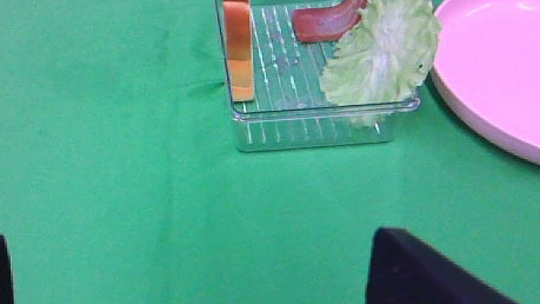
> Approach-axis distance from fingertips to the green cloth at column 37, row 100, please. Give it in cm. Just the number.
36.1
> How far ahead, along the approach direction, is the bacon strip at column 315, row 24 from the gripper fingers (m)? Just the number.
0.423
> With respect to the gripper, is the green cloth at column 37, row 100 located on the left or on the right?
left
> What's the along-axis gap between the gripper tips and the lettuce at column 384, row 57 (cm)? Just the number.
33.7
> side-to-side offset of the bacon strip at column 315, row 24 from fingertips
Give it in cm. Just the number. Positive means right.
12.4
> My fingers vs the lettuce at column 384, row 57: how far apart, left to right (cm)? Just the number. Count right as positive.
15.8
